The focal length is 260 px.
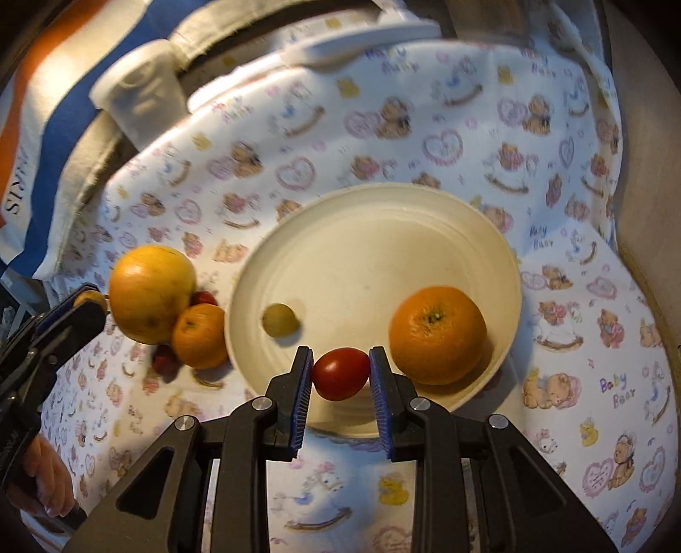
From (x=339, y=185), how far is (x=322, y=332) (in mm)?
132

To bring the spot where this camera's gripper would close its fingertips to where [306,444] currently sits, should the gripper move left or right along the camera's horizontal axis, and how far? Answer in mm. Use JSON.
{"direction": "left", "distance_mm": 21}

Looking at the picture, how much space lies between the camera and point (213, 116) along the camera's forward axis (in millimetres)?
167

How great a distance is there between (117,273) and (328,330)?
6.50 inches

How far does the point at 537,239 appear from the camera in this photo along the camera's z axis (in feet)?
0.614

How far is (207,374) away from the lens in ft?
0.555

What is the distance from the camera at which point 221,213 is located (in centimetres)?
24.9

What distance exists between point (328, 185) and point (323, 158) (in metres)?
0.028

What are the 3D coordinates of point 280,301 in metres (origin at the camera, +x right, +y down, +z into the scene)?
(-0.046, 0.011, 0.193)

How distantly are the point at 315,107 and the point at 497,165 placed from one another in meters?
0.156

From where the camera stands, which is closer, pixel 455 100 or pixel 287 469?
pixel 287 469

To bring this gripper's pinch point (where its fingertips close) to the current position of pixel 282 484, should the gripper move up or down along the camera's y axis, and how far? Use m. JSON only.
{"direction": "down", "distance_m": 0.075}

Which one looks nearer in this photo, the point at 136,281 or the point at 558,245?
the point at 136,281

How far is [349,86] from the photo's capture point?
0.150 m

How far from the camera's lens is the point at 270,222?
253mm

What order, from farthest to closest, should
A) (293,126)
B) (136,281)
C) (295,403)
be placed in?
(293,126)
(136,281)
(295,403)

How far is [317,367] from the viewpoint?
11.7cm

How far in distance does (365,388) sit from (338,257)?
4.15 inches

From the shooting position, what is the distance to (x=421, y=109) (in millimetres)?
160

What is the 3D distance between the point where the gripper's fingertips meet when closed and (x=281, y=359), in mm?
53

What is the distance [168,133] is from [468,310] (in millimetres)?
280

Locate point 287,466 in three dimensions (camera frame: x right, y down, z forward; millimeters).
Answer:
(-31, 102, 121)

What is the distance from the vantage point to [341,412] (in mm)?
133

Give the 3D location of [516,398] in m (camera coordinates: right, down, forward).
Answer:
(0.109, 0.069, 0.124)

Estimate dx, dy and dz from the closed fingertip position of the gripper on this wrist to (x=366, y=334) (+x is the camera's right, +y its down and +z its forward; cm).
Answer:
(1.5, -0.7, 3.3)

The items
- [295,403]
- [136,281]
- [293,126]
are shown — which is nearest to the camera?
[295,403]

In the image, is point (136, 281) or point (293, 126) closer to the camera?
point (136, 281)
